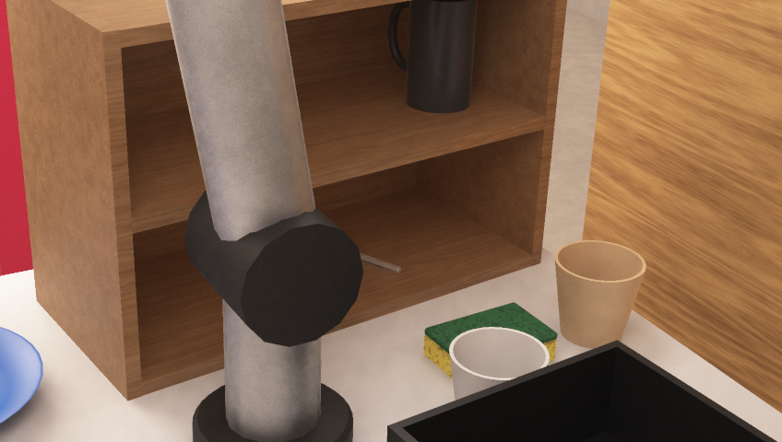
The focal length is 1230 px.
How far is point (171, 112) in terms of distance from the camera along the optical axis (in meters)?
1.181

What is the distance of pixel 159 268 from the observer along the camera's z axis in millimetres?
1219

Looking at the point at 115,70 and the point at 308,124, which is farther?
the point at 308,124

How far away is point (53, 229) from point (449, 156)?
457 millimetres

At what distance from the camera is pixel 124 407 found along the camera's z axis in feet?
3.365

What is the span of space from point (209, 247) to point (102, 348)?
22.8 centimetres

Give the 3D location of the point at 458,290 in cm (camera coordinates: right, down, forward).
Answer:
(6.8, 7.0, 122.9)

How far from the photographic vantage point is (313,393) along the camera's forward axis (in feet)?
3.069

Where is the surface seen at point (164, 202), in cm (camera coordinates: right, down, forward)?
(-18.4, -1.5, 99.8)

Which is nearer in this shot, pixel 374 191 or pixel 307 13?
pixel 307 13

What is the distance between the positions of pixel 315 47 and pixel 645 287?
54.7cm

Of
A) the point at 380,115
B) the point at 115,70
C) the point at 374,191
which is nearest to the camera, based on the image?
the point at 115,70

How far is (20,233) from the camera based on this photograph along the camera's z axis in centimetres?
251.8

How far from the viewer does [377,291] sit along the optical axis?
1.193 meters

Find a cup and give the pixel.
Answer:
(596,300)

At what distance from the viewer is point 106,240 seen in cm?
98.7

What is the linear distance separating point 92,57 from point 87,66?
0.053 ft

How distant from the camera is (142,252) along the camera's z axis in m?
1.231
